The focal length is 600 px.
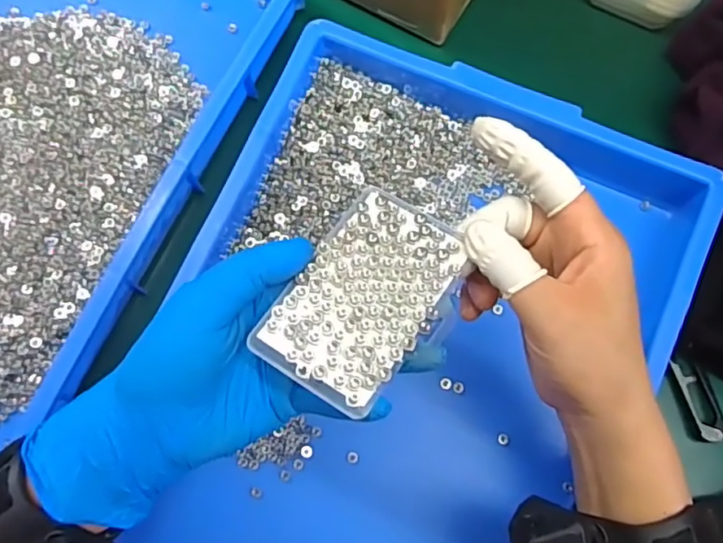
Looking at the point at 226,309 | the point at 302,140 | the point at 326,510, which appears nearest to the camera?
the point at 226,309

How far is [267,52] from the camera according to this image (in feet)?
1.42

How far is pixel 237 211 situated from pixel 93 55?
0.559ft

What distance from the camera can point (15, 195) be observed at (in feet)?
1.32

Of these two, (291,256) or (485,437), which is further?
(485,437)

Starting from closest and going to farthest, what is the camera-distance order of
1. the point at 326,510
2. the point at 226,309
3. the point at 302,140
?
the point at 226,309, the point at 326,510, the point at 302,140

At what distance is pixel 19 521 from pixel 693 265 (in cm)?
38.2

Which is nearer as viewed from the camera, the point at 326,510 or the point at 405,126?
the point at 326,510

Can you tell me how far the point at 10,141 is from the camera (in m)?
0.42

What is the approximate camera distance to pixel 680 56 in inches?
17.11

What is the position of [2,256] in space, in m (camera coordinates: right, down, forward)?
(-0.235, -0.010, 0.394)

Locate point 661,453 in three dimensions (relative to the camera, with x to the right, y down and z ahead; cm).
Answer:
(13.4, 8.2, 26.4)

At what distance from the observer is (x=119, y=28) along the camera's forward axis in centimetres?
45.8

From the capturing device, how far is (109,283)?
362 millimetres

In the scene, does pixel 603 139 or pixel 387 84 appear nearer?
pixel 603 139

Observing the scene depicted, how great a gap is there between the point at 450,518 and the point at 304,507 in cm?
9.1

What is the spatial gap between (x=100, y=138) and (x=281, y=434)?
0.792 feet

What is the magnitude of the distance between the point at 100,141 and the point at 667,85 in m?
0.42

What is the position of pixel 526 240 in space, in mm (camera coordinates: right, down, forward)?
(78, -14, 283)

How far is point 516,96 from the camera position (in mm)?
402

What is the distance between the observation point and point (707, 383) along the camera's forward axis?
382 mm

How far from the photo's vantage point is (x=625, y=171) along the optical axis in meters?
0.42

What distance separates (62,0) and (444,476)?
0.45 m
